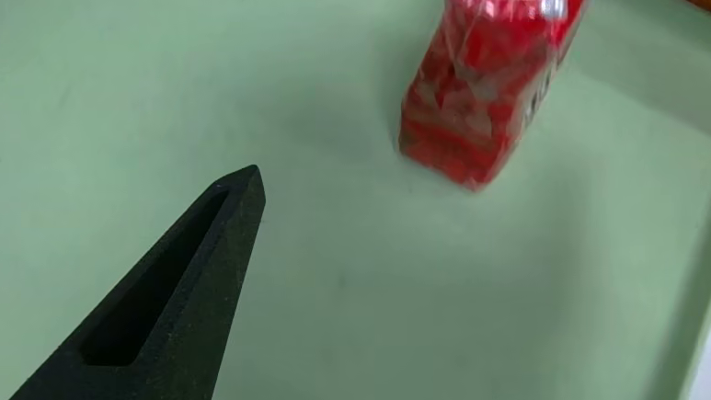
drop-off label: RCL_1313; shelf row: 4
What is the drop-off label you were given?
The drop-off label is RCL_1313.
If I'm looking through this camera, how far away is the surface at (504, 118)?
14.4 centimeters from the camera.
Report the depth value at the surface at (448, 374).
I'd say 17.8 centimeters.
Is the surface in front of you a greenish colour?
Yes, pale green.
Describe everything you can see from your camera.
A shiny red packet sits near the top of the view on a pale green surface, slightly blurred. A black, pointed gripper finger with a slot in it reaches in from the lower left. The rest of the green surface is mostly empty, with a raised or shaded edge at the right.
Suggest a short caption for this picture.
Gripper finger near a red packet
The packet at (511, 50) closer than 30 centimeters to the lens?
yes
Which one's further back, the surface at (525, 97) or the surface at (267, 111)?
The surface at (267, 111) is further away.
